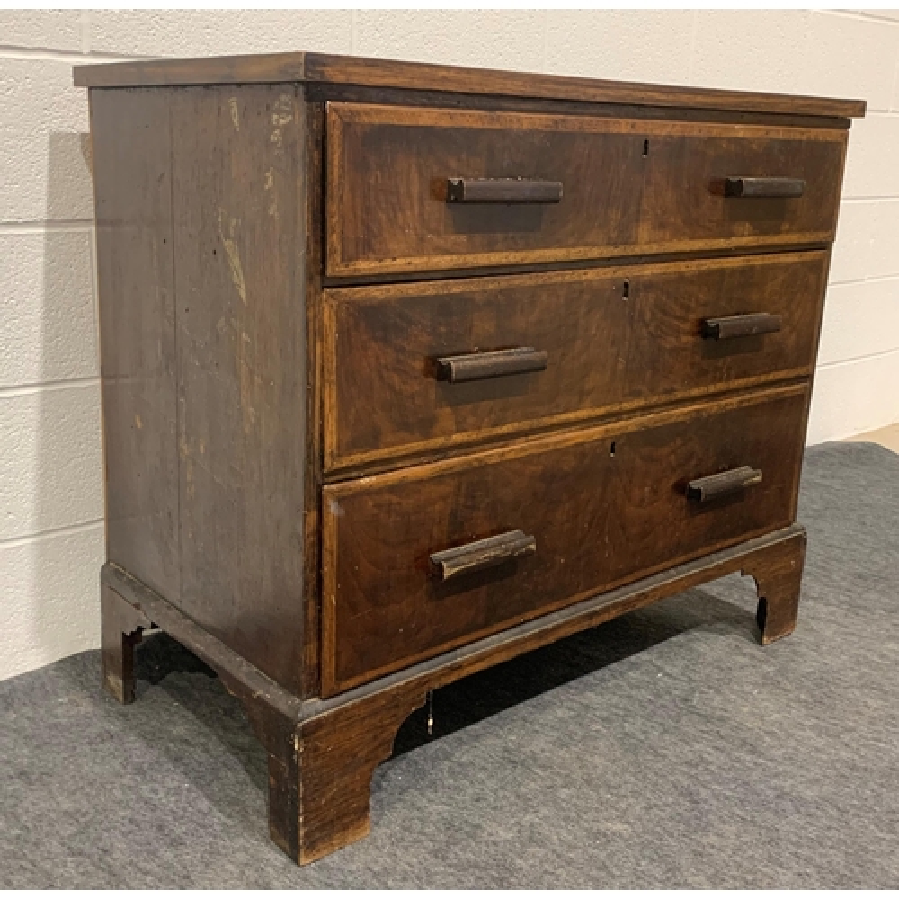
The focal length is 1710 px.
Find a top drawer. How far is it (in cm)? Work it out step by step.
Position in the image: (588, 178)
Edge pixels: (329, 189), (836, 186)
Span in the image = √((836 − 329)² + (189 − 186)²) = 507 px
Real span ≈ 68.0 cm
Distance = focal length × real span ÷ span in the image = 1710 × 68.0 ÷ 507 = 229.3 cm
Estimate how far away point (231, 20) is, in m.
2.727
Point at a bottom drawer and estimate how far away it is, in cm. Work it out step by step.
Position in the image: (545, 527)
Edge pixels: (322, 610), (801, 437)
Span in the image = √((801 − 322)² + (610 − 437)²) = 509 px
Real span ≈ 72.7 cm
Distance = focal length × real span ÷ span in the image = 1710 × 72.7 ÷ 509 = 244.2 cm
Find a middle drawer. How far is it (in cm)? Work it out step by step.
Position in the image: (561, 349)
Edge pixels: (324, 382), (820, 306)
Span in the image = √((820 − 324)² + (382 − 306)²) = 502 px
Real span ≈ 69.4 cm
Distance = focal length × real span ÷ span in the image = 1710 × 69.4 ÷ 502 = 236.4 cm
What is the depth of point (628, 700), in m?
2.706
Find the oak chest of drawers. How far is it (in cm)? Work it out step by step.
Position in the image: (437, 378)
Edge pixels: (108, 545), (863, 108)
Span in the image = √((863 − 108)² + (545 − 108)²) = 872 px
Real span ≈ 118.5 cm
Distance = focal length × real span ÷ span in the image = 1710 × 118.5 ÷ 872 = 232.4 cm
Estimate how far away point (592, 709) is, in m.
2.670
